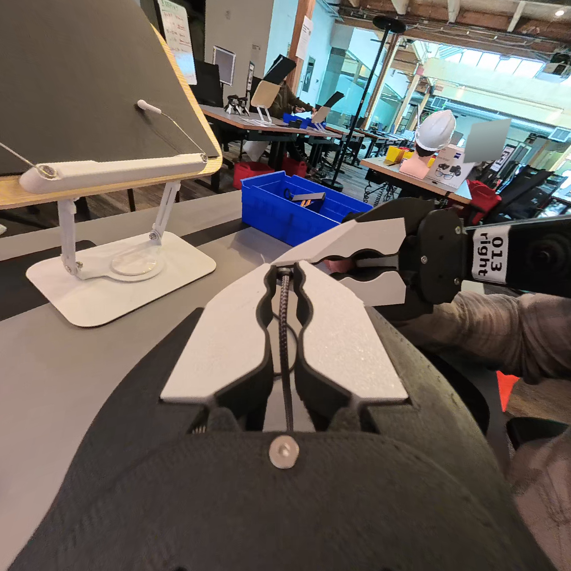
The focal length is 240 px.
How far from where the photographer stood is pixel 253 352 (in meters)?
0.075

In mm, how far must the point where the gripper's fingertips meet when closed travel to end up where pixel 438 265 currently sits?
125

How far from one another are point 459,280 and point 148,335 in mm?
346

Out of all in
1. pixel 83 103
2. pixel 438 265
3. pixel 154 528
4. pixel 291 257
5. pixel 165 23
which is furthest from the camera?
pixel 165 23

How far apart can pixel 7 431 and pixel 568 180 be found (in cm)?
655.3

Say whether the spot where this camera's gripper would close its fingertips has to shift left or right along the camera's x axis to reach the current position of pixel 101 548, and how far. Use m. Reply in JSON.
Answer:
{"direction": "left", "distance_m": 0.029}

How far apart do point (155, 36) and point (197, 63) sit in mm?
3042

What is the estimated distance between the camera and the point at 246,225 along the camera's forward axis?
60.4 cm

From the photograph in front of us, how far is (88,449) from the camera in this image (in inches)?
2.07

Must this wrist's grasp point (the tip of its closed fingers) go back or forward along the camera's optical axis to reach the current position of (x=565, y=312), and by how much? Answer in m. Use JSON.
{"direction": "forward", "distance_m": 0.132}

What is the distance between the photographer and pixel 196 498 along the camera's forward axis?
43mm

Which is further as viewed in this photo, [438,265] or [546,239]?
[438,265]

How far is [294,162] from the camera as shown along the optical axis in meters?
3.437

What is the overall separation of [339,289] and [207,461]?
76 mm

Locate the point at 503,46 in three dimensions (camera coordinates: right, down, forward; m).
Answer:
(4.360, -4.770, 4.788)

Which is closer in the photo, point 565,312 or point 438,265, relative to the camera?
point 438,265

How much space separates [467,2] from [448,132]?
616.8cm

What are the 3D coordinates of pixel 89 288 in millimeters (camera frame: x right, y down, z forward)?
(-276, 4, 337)

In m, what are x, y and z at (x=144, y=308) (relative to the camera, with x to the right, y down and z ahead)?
(-0.199, 0.033, 0.340)

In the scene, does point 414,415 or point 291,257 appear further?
point 291,257

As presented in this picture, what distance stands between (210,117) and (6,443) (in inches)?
109.25

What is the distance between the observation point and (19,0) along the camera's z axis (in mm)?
234

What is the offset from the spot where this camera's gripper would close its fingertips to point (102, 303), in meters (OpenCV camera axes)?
(-0.248, 0.035, 0.182)

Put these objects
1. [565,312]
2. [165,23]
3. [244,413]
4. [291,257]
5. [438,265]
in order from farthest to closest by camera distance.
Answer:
[165,23] → [565,312] → [438,265] → [291,257] → [244,413]

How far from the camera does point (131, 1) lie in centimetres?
34.0

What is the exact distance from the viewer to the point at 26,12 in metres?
0.235

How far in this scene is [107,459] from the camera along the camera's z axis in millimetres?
51
